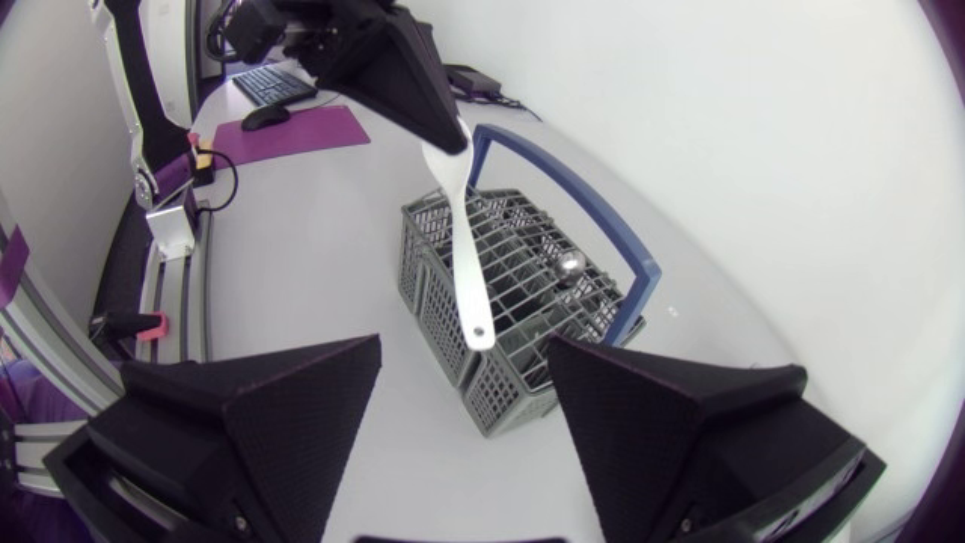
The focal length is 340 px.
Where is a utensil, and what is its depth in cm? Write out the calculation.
Position in the image: (450, 166)
Endpoints: (448, 155), (481, 348)
Span in the image = √((481 - 448)² + (348 - 155)²) = 196 px
Real span ≈ 10.7 cm
Depth = focal length × real span / span in the image = 340 × 10.7 / 196 = 18.6 cm
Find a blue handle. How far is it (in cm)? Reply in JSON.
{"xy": [635, 254], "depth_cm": 19.5}
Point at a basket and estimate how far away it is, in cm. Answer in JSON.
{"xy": [540, 308], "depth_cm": 26.2}
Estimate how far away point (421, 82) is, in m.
0.145
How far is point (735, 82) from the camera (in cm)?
48.1
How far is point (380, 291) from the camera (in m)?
0.400
